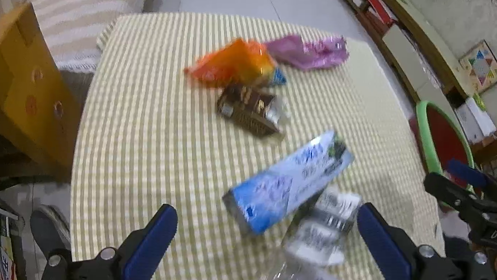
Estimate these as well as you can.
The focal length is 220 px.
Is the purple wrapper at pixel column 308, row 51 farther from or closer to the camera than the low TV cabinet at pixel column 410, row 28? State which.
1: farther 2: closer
2
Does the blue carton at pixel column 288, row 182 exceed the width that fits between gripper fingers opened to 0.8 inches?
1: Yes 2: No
1
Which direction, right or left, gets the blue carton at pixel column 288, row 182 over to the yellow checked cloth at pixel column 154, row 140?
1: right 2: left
2
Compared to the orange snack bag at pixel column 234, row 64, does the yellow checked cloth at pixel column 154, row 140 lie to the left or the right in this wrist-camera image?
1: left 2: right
1
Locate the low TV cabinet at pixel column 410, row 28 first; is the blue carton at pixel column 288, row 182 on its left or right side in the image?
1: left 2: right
1
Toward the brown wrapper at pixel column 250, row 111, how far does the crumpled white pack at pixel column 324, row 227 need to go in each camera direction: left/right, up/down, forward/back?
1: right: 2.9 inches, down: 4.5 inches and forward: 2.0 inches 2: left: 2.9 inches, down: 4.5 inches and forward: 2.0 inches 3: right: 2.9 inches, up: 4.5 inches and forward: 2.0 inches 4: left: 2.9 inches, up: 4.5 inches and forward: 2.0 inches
4
